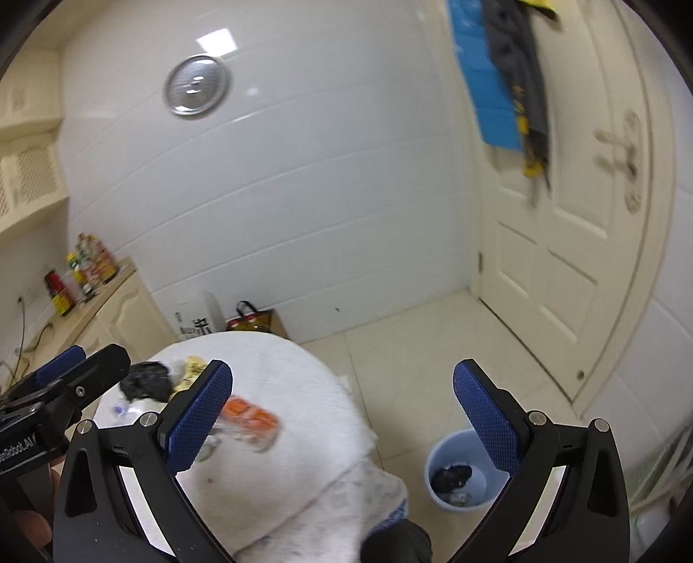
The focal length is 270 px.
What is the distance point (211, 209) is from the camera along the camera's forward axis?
40.79 inches

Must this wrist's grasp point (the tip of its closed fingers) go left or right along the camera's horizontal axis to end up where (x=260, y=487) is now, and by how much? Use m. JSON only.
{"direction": "left", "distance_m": 0.087}

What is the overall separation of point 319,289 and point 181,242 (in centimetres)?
71.4

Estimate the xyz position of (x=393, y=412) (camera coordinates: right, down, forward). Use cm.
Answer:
(22.2, 51.4, 96.4)

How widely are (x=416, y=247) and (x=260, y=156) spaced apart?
0.853 metres

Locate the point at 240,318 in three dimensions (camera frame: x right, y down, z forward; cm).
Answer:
(-50.2, 17.7, 129.0)

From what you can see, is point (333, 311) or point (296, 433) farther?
point (333, 311)

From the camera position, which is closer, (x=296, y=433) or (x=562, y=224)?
(x=296, y=433)

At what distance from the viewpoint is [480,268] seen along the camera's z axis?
1.279 metres

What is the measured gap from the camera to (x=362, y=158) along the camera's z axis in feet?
3.415

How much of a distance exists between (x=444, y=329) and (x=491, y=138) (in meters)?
0.926

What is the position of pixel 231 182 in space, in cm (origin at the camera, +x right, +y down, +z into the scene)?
(-45.3, -43.0, 99.7)

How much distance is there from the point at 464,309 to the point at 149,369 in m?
1.431

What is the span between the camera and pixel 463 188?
117.1cm

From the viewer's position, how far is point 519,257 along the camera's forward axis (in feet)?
3.054

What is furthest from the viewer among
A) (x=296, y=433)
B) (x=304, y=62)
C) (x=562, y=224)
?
(x=304, y=62)

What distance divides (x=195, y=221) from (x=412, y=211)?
100.0cm

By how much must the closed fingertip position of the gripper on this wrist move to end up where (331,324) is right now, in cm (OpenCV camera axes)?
(-4.0, 18.1, 129.8)

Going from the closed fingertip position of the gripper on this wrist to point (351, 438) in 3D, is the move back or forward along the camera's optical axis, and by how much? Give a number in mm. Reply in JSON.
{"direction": "forward", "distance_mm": 132}

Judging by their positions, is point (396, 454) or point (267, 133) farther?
point (267, 133)

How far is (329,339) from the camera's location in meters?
1.406

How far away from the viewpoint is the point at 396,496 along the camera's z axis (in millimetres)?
240

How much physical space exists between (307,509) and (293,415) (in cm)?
12.8

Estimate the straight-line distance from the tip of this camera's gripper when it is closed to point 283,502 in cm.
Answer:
21.0

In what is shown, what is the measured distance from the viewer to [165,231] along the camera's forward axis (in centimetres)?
103.1

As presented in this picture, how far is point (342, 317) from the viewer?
55.84 inches

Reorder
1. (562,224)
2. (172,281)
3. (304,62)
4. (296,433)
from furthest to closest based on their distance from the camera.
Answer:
(172,281) → (304,62) → (562,224) → (296,433)
